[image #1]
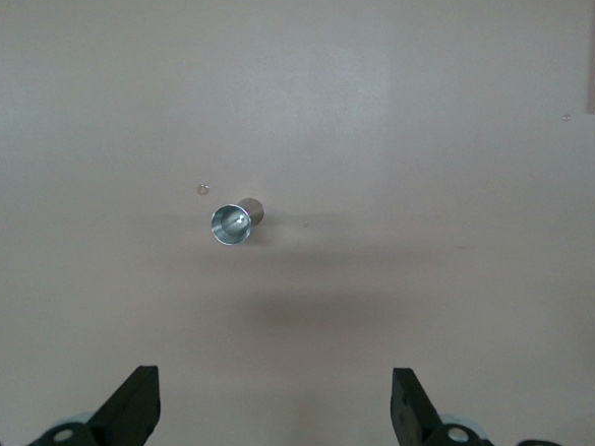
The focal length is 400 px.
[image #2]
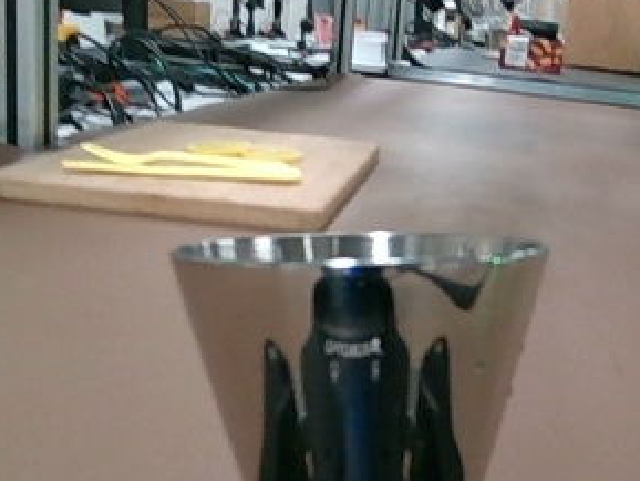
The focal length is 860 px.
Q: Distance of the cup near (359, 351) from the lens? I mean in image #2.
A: 9.9 centimetres
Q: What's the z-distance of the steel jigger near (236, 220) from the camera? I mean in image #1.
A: 47.5 centimetres
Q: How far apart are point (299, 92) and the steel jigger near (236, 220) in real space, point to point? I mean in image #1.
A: 20.2 centimetres
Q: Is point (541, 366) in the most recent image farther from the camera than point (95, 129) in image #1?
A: No
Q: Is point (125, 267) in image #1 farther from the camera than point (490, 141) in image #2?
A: No
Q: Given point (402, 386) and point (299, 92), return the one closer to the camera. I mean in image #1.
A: Point (402, 386)
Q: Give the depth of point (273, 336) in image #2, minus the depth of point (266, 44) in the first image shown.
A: -43.0 centimetres
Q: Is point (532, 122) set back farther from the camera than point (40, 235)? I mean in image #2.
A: Yes
